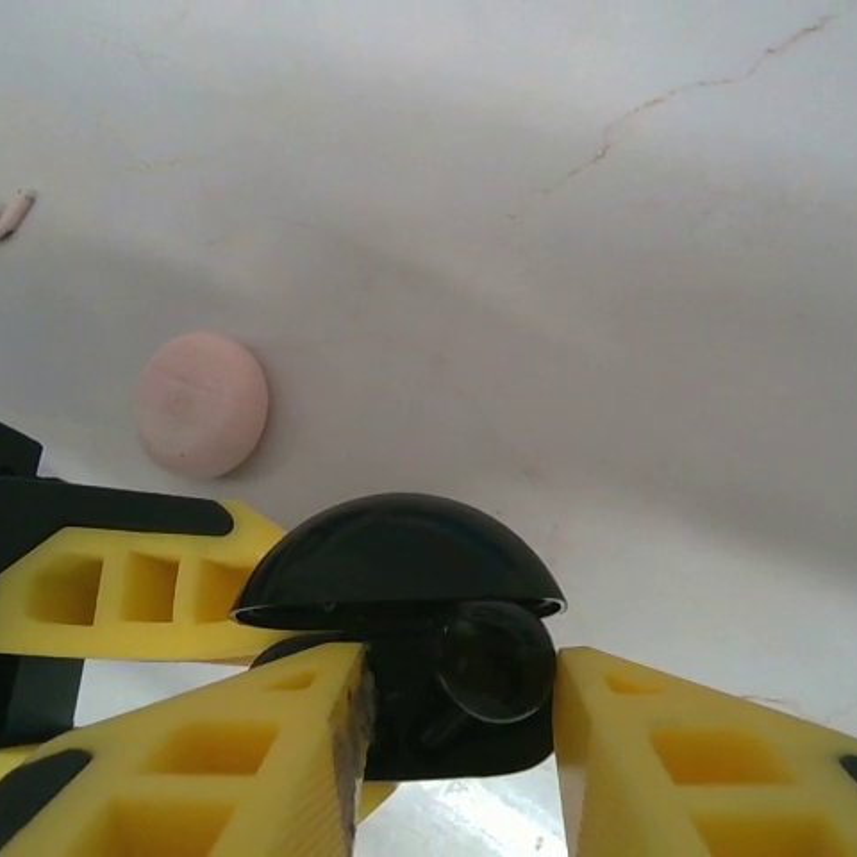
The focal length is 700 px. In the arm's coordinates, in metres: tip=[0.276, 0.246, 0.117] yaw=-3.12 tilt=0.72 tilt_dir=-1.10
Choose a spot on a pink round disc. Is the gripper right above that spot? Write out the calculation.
Pink round disc: at (200, 397)
Going straight down, the gripper lands at: (460, 679)
Error right in the picture ≈ -0.122 m
Error up in the picture ≈ 0.065 m
Picture right, in the arm's axes = (cos(yaw), sin(yaw)) = (cos(-3.12), sin(-3.12)) = (-1.000, -0.022)
Picture up, in the arm's axes = (-sin(yaw), cos(yaw)) = (0.022, -1.000)
Move = error right × picture right + error up × picture up = -0.122 × (-1.000, -0.022) + 0.065 × (0.022, -1.000) = (0.123, -0.062) m
Goal = tip + move = (0.276, 0.246) + (0.123, -0.062) = (0.399, 0.184) m
Distance to move = √(0.123² + (-0.062)²) = 0.138 m
Lined up (within 0.02 m)? 0.138 ≥ 0.02, so no
